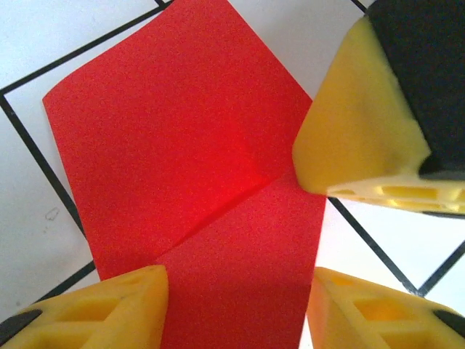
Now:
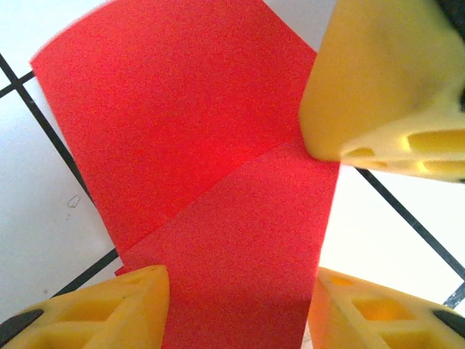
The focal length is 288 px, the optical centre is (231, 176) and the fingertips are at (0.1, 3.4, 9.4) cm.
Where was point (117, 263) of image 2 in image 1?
[94, 275]
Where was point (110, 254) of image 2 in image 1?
[87, 267]
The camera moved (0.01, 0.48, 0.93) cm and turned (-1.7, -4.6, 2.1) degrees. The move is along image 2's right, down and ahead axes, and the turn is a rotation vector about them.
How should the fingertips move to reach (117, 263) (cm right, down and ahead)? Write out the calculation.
Same point in image 1: (94, 275)
Lens distortion: small
Without the rotation = (94, 275) rotated by (1.7, 4.6, -2.1) degrees = (126, 267)
Disparity in x = 126 - 117 = 9 px, too small to triangulate
Depth: about 11.9 cm
Right of the camera = (x - centre x) * depth / focal length = (117 - 231) * 11.9 / 288 = -4.7 cm
Down from the camera = (y - centre y) * depth / focal length = (263 - 176) * 11.9 / 288 = 3.6 cm
From the fingertips = (right, down, depth) - fingertips = (-4.7, 3.6, 11.9) - (0.1, 3.4, 9.4) = (-4.8, 0.2, 2.5) cm
Is that point where the fingertips would close? no
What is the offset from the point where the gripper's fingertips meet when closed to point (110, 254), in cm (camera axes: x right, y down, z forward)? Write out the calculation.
Same point in image 1: (87, 267)
Lens distortion: small
Without the rotation = (87, 267) rotated by (1.7, 4.6, -2.1) degrees = (119, 259)
Disparity in x = 119 - 110 = 9 px, too small to triangulate
Depth: about 12.0 cm
Right of the camera = (x - centre x) * depth / focal length = (110 - 231) * 12.0 / 288 = -5.0 cm
Down from the camera = (y - centre y) * depth / focal length = (254 - 176) * 12.0 / 288 = 3.2 cm
From the fingertips = (right, down, depth) - fingertips = (-5.0, 3.2, 12.0) - (0.1, 3.4, 9.4) = (-5.1, -0.2, 2.6) cm
Is that point where the fingertips would close? no
